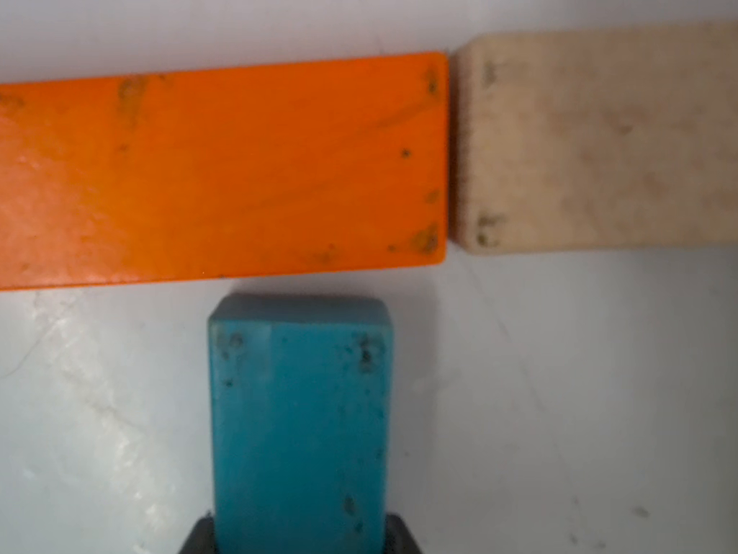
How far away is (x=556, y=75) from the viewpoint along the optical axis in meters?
0.071

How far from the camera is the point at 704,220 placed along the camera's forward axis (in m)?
0.079

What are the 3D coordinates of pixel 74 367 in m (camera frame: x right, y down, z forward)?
(-0.056, 0.016, 0.085)

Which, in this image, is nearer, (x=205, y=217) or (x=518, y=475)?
(x=205, y=217)

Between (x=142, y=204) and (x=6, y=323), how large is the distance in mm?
41

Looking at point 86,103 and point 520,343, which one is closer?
point 86,103

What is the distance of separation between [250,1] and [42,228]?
0.047 m

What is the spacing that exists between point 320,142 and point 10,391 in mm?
74

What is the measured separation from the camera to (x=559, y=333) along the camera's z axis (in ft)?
0.316

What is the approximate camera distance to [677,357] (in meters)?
0.101

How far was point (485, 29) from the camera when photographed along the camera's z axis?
82 mm

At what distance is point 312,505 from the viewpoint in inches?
2.98

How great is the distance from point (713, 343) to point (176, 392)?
0.333ft

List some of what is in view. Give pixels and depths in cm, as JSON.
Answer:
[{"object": "orange block", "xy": [143, 173], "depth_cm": 6.7}, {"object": "teal block", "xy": [297, 443], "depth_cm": 7.3}]

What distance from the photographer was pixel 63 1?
7.1 centimetres

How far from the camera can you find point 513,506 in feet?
0.342

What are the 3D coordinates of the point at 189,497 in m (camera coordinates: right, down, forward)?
(-0.037, 0.042, 0.094)
